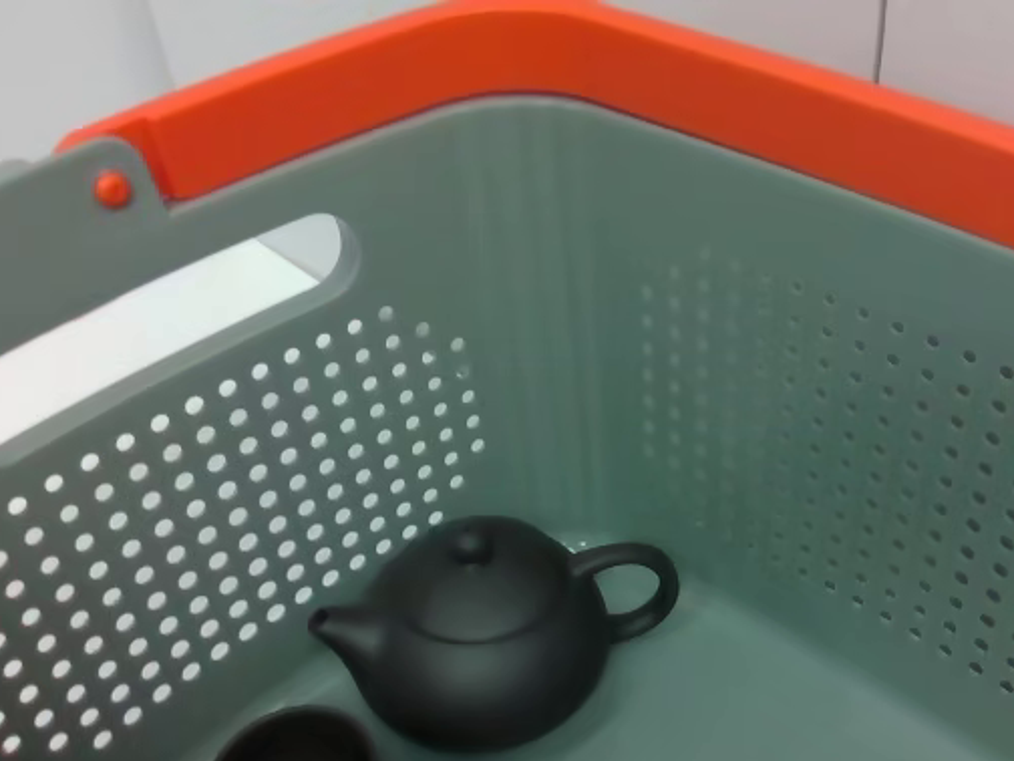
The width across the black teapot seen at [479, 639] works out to 4 inches.
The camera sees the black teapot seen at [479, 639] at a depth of 14 inches.
